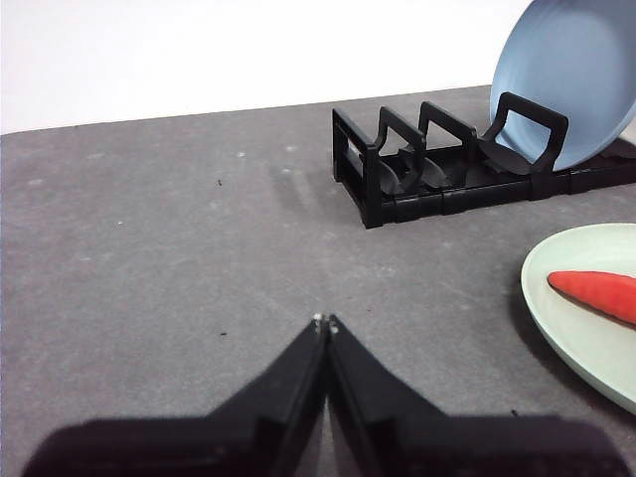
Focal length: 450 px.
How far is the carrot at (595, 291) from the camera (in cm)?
29.6
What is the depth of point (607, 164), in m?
0.472
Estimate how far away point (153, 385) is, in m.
0.273
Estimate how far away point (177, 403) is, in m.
0.262
